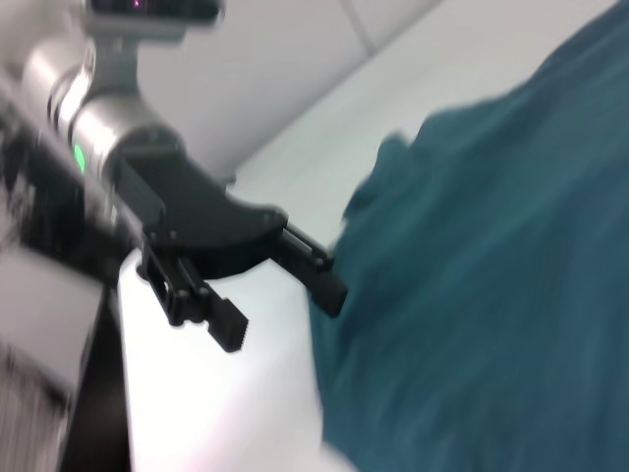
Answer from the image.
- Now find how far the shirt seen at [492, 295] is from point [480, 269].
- The direct distance between point [480, 269] and the shirt seen at [492, 295] works out to 2.7 centimetres.
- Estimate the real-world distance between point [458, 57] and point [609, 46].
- Straight-line distance, point [458, 57] to point [609, 46]: 17.9 centimetres.
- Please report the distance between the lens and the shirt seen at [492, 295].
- The shirt seen at [492, 295] lies at roughly 38.2 centimetres from the camera.
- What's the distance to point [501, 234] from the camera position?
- The camera sees point [501, 234] at a depth of 41.2 centimetres.
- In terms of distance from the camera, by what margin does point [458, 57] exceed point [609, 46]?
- The range offset of point [458, 57] beyond point [609, 46] is 15.0 centimetres.
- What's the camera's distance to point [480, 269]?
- Point [480, 269] is at a depth of 40.3 centimetres.
